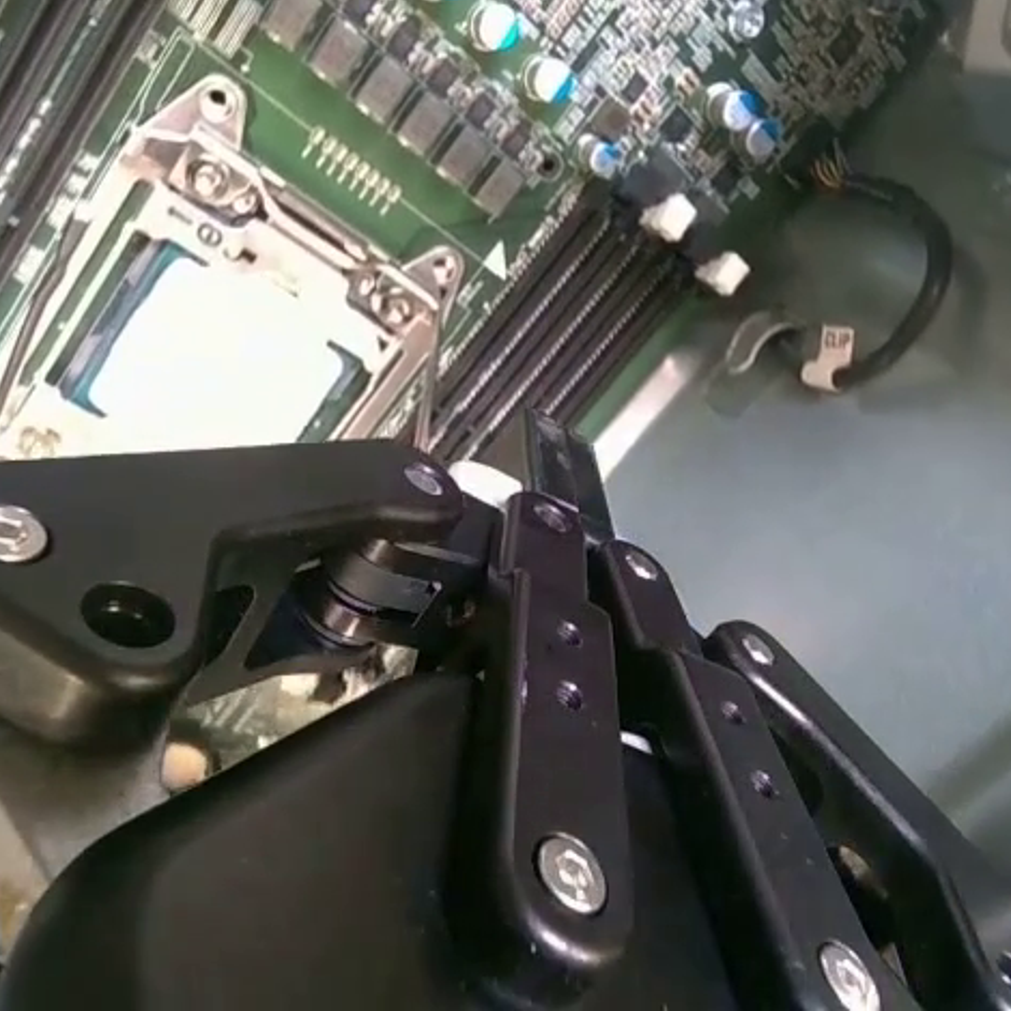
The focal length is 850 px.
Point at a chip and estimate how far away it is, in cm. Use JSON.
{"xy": [431, 117], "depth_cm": 16.8}
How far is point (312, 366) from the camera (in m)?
0.187
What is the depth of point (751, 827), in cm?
7.6
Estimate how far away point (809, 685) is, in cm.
11.5
